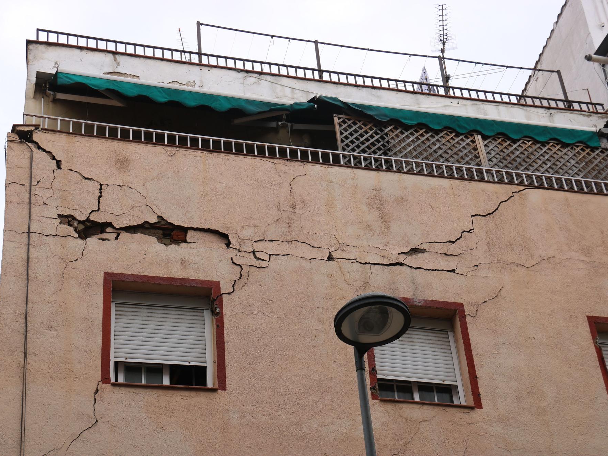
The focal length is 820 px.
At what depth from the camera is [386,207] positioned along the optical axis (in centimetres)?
1019

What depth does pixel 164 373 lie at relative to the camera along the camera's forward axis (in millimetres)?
8362

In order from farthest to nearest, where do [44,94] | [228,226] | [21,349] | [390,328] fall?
[44,94]
[228,226]
[21,349]
[390,328]

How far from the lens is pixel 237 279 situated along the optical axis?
8.95 m

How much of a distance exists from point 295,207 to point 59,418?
3.77m

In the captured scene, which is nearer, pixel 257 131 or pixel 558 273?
pixel 558 273

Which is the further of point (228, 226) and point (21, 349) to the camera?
point (228, 226)

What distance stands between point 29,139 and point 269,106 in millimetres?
3539

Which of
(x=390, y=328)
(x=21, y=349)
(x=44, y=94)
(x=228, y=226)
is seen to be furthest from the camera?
(x=44, y=94)

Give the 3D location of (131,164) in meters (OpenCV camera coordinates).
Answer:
(-2.01, -0.74, 9.50)

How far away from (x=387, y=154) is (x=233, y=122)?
2272 millimetres

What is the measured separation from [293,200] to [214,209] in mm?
1000

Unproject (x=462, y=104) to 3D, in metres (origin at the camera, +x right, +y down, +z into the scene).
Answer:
(2.57, -2.01, 13.31)

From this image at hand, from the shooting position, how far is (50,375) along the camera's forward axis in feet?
25.1

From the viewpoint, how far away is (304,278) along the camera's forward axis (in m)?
9.20

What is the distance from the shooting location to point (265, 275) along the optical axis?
29.7ft

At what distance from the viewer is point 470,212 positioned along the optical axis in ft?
34.3

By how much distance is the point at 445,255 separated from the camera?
9.92 meters

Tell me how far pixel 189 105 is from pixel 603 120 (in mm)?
7269

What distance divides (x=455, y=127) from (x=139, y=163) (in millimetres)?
4906

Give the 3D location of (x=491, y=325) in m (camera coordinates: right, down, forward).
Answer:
(2.16, 1.12, 9.43)

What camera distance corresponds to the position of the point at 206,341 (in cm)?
861

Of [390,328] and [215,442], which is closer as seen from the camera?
[390,328]
